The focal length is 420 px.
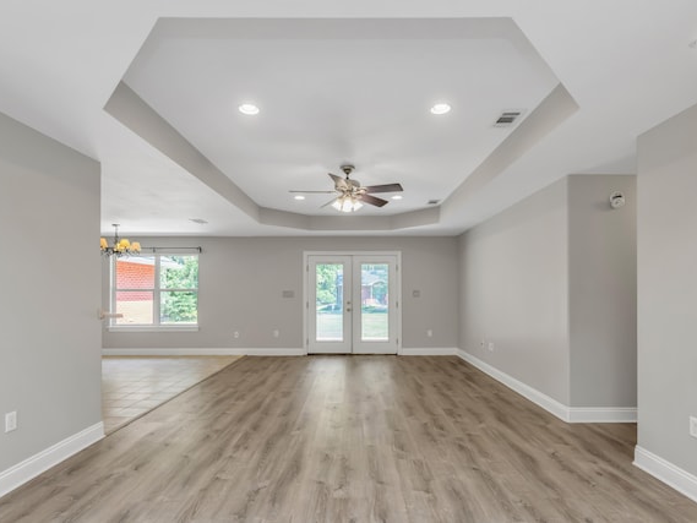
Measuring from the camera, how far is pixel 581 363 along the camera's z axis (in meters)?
4.02

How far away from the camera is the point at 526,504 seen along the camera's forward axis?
2.49m

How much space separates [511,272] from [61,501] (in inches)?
200

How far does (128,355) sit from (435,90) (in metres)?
7.83

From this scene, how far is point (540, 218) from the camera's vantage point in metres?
4.67

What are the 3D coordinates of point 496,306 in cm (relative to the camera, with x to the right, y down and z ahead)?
(219, 67, 610)

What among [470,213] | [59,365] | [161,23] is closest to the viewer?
[161,23]

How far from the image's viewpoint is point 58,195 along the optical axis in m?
3.19

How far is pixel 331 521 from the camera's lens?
232 centimetres

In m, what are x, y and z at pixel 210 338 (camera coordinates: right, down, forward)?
(-2.73, 1.53, 8.28)

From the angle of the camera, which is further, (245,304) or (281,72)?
(245,304)

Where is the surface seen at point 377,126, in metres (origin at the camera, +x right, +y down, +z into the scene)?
(0.24, -1.11, 3.42)

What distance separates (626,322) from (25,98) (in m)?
5.13

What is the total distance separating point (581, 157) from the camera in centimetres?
350

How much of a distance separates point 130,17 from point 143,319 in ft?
25.3

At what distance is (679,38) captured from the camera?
6.14ft

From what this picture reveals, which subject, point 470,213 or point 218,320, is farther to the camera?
point 218,320

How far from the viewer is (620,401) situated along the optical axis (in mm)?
4017

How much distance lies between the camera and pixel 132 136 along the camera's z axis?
3000mm

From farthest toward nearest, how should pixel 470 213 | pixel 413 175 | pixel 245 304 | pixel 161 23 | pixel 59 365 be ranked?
pixel 245 304 > pixel 470 213 > pixel 413 175 > pixel 59 365 > pixel 161 23

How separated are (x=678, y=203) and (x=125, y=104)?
373cm

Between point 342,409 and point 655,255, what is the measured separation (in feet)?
10.5

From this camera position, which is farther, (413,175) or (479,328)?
(479,328)
